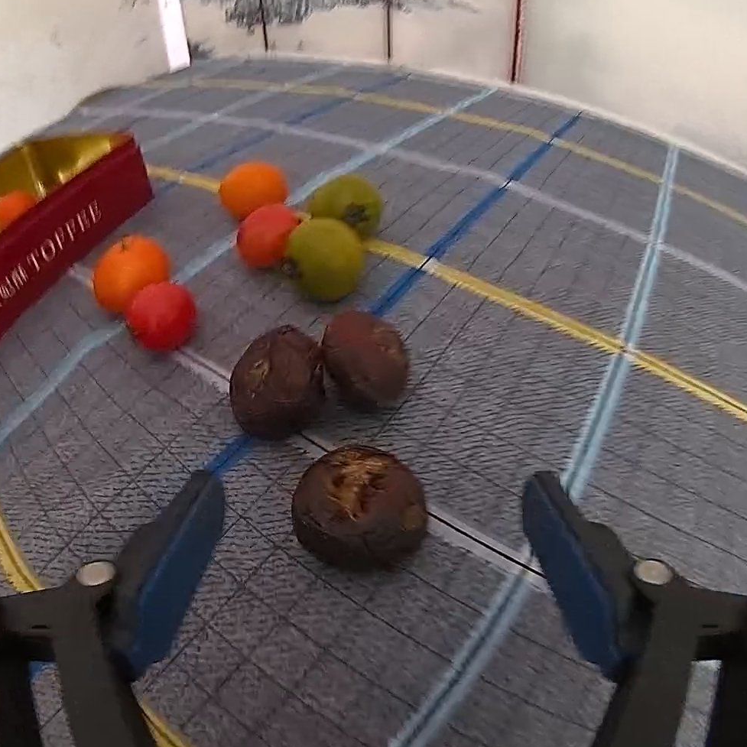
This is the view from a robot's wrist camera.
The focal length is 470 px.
Operator: Sweeping across the image from its right edge, which of the dark brown round fruit at (x=356, y=507) or the red tomato at (x=160, y=317) would the gripper draw level with first?
Robot: The dark brown round fruit
Operator: If I tell a helper to swap the dark brown round fruit at (x=356, y=507) with the red tomato at (x=160, y=317), in which direction would they carry the dark brown round fruit at (x=356, y=507) across the image, right or left?
Robot: Left
Operator: If the photo is cropped starting at the lower edge, would the dark brown round fruit at (x=356, y=507) be removed before the red tomato at (x=160, y=317)?
Robot: Yes
